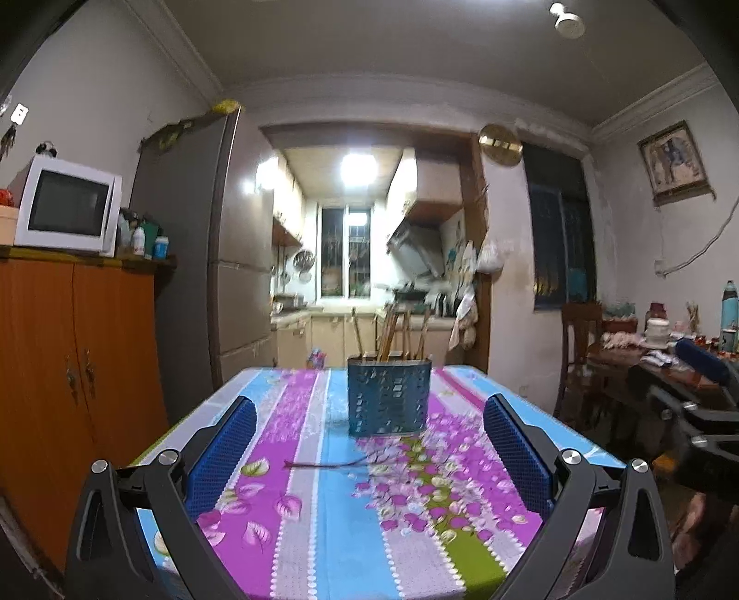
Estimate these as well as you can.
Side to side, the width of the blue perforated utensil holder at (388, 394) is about 5.5 inches.
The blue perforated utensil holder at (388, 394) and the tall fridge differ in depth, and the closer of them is the blue perforated utensil holder.
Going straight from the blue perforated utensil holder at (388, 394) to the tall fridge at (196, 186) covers 42.7 inches.
